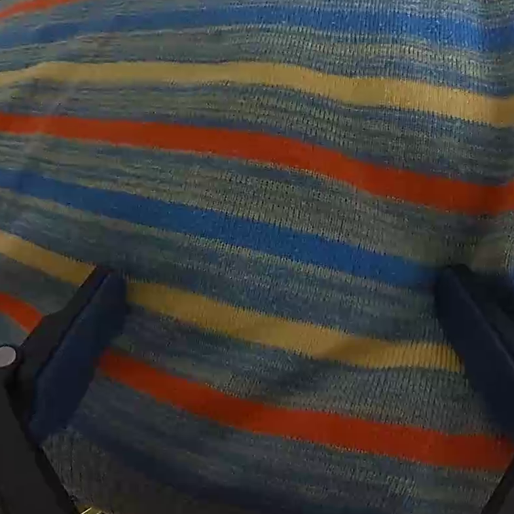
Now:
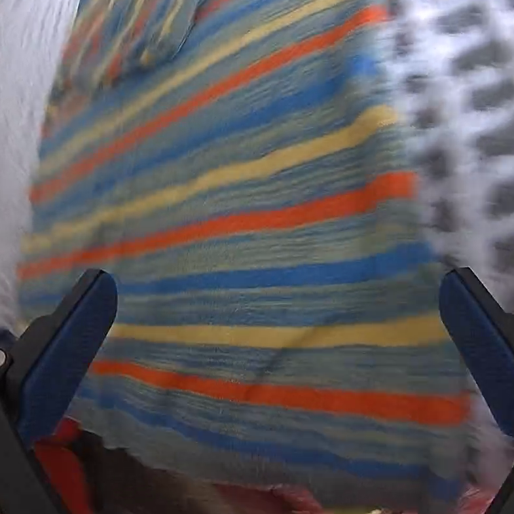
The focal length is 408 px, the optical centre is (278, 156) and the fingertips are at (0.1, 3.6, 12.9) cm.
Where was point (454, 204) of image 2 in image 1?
out of view
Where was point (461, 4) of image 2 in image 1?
out of view
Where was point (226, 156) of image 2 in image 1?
[287, 53]
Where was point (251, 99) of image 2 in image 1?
out of view
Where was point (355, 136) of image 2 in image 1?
[508, 115]
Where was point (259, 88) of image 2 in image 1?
out of view
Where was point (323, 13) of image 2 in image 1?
out of view
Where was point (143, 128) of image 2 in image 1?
out of view
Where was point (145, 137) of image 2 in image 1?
out of view
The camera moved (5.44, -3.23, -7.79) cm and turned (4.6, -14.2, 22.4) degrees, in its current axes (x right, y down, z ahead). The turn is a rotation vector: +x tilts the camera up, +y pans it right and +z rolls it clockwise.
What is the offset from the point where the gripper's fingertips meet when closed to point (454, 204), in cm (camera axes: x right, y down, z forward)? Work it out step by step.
In image 1: out of view, so can't triangulate
Depth ≈ 14.2 cm
Right of the camera ≈ 6.6 cm
Down from the camera ≈ 1.8 cm
Offset = (right, down, depth) − fingertips = (6.6, 1.8, 14.2) − (0.1, 3.6, 12.9) = (6.5, -1.8, 1.3) cm
Between the fingers? no
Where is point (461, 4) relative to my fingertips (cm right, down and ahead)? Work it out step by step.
In image 1: out of view, so can't triangulate
Depth ≈ 17.3 cm
Right of the camera ≈ 8.9 cm
Down from the camera ≈ -7.3 cm
Offset = (right, down, depth) − fingertips = (8.9, -7.3, 17.3) − (0.1, 3.6, 12.9) = (8.8, -10.9, 4.4) cm
Between the fingers? no
